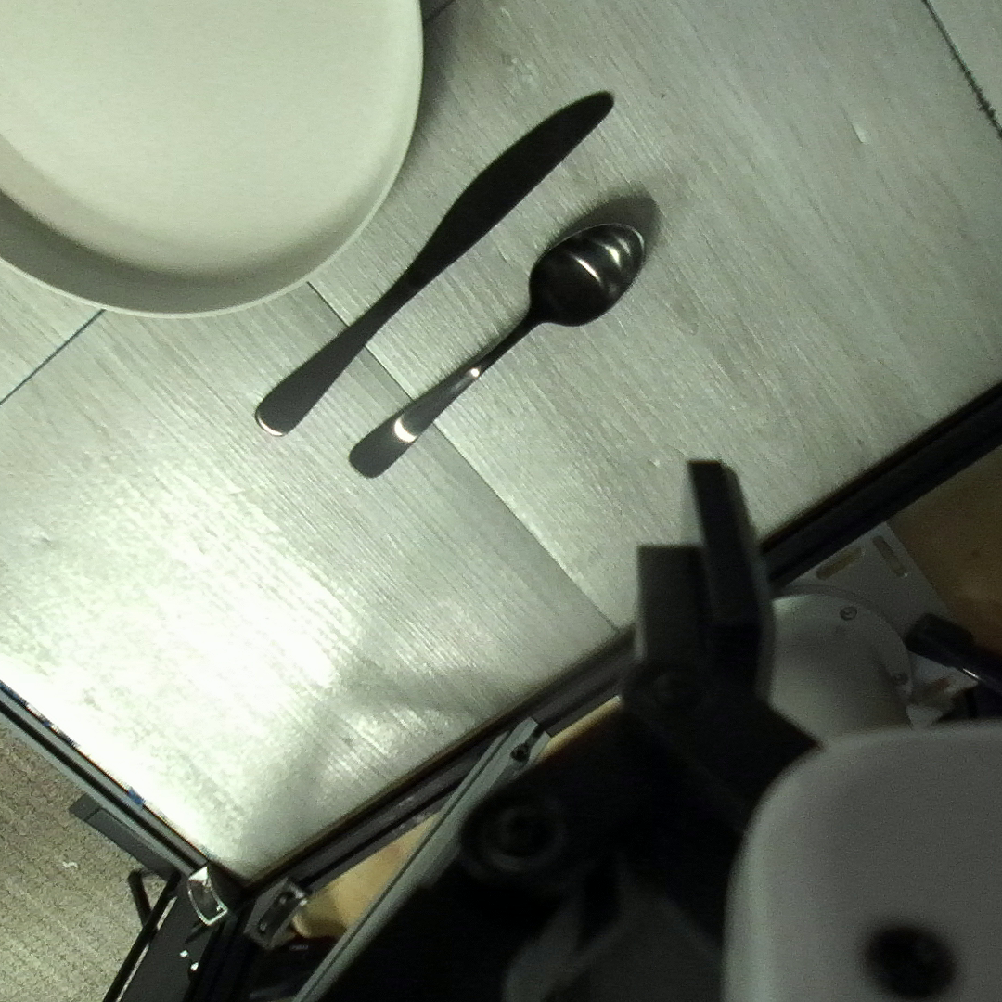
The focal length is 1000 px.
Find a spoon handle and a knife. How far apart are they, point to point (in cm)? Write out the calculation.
Spoon handle: pixel (391, 440), depth ≈ 52.9 cm
Knife: pixel (539, 151), depth ≈ 47.2 cm
Difference in the image plane ≈ 15.6 cm
Depth difference = 52.9 - 47.2 = 5.7 cm
Distance = √(difference in the image plane² + depth difference²) = √(15.6² + 5.7²) = 16.6 cm
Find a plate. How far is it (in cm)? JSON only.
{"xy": [149, 140], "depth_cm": 46.7}
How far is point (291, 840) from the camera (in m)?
0.637
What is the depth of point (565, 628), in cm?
58.0
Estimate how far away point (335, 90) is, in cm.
45.9
